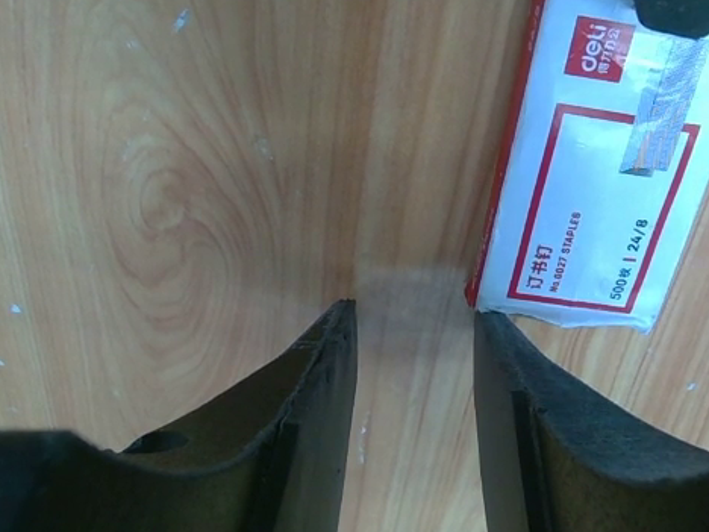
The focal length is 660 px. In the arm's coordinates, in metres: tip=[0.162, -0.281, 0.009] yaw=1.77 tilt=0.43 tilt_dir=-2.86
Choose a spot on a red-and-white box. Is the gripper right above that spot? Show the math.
Red-and-white box: pixel (627, 94)
Where the gripper would land: (413, 310)
Offset right in the picture ≈ 0.038 m
Offset up in the picture ≈ 0.055 m
Picture right, in the arm's axes = (cos(yaw), sin(yaw)) = (cos(1.77), sin(1.77)) = (-0.198, 0.980)
Picture up, in the arm's axes = (-sin(yaw), cos(yaw)) = (-0.980, -0.198)
Move = offset right × picture right + offset up × picture up = 0.038 × (-0.198, 0.980) + 0.055 × (-0.980, -0.198) = (-0.061, 0.026) m
New position = tip + move = (0.162, -0.281) + (-0.061, 0.026) = (0.101, -0.255) m
Distance to move = √((-0.061)² + 0.026²) = 0.066 m
Lined up (within 0.02 m)? 0.066 ≥ 0.02, so no
